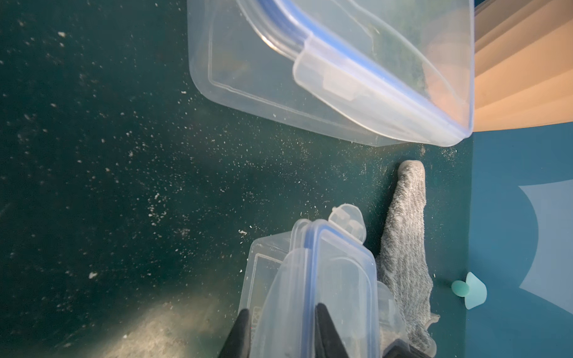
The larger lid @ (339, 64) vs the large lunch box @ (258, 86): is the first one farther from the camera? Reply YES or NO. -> NO
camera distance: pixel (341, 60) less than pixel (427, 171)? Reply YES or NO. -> YES
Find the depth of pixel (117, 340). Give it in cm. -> 9.2
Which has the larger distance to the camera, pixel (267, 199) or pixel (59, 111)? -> pixel (267, 199)
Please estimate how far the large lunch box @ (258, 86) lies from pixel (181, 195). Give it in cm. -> 8.3
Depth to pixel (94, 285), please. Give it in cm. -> 8.9
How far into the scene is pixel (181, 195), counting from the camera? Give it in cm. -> 11.3
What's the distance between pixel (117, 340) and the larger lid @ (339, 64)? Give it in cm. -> 14.9
